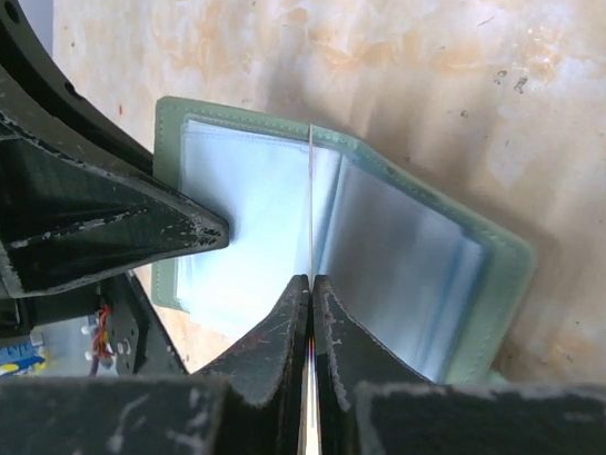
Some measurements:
Can you tell me which is farther away, the spot at pixel 298,208 or the soft card holder at pixel 398,247?
Answer: the spot at pixel 298,208
Can you tell me which is farther away, the spot at pixel 386,236 or the spot at pixel 186,145?
Answer: the spot at pixel 186,145
How much distance separates the camera from the spot at pixel 307,205?
Answer: 182 millimeters
Quick one: depth of the spot at pixel 49,292?
Answer: 189 millimeters
How far do you reckon the soft card holder at pixel 398,247 is from the spot at pixel 307,205?
Answer: 41 millimeters
